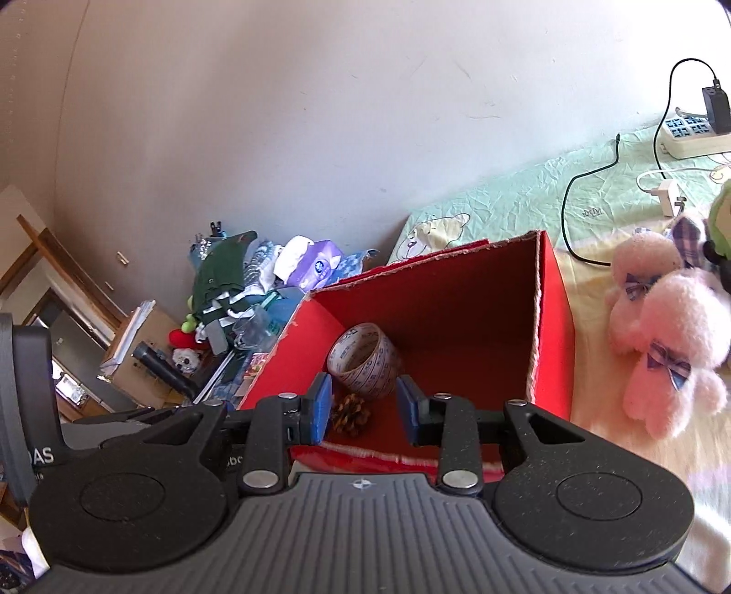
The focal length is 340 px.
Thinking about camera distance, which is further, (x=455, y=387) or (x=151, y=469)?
(x=455, y=387)

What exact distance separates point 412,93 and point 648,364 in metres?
0.587

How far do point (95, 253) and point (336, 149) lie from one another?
175.5cm

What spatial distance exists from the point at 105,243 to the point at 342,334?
1684 mm

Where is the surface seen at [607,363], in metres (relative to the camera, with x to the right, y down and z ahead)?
(0.221, 0.060, 0.246)

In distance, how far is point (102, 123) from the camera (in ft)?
2.705

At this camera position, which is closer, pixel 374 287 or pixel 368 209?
pixel 374 287

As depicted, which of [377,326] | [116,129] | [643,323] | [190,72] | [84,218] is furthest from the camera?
[84,218]

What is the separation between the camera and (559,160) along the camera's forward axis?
0.522 m

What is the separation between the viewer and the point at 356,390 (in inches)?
15.38

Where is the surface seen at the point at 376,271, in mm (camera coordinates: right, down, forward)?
(14, -26, 356)

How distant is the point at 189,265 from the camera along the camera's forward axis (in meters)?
1.241

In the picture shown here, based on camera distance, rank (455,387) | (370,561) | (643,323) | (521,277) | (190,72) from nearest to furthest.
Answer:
(370,561) < (643,323) < (521,277) < (455,387) < (190,72)

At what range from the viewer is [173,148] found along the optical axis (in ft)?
2.732

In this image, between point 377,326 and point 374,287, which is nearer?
point 374,287

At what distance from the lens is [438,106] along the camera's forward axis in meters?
0.562

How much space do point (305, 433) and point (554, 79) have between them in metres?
0.646

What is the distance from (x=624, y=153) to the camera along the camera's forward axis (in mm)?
410

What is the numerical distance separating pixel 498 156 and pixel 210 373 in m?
0.850

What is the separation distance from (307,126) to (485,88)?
386mm

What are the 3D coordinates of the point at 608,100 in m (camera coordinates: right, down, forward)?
(0.439, -0.351, 0.416)

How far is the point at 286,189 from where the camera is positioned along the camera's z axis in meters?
0.828

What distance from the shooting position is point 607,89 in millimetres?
402
